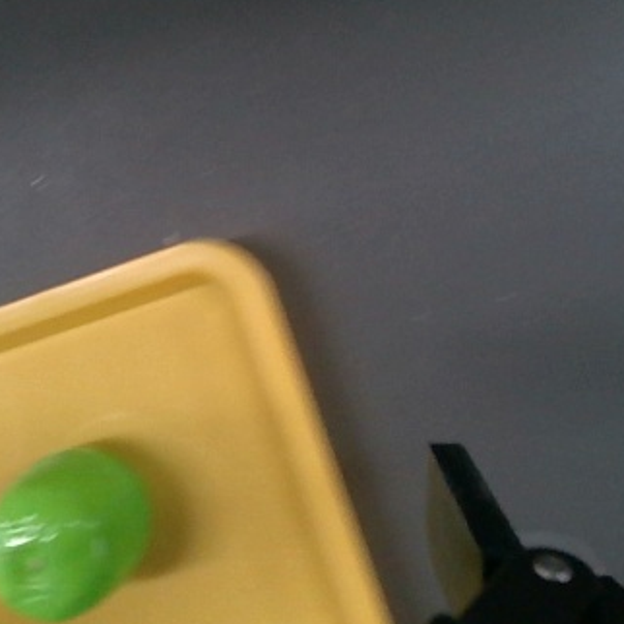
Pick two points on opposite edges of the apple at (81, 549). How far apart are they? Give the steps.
True span: about 6.6 cm
Edge pixels: (15, 483), (119, 587)
Span in the image = sqrt((119 - 15)^2 + (587 - 483)^2) = 147 px
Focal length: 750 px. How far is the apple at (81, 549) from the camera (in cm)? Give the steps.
Depth = focal length * true span / span in the image = 750 * 6.6 / 147 = 33.7 cm
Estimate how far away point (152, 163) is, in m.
0.395
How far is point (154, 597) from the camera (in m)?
0.397
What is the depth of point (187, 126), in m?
0.392
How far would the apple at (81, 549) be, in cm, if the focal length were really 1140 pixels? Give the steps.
Depth = focal length * true span / span in the image = 1140 * 6.6 / 147 = 51.2 cm
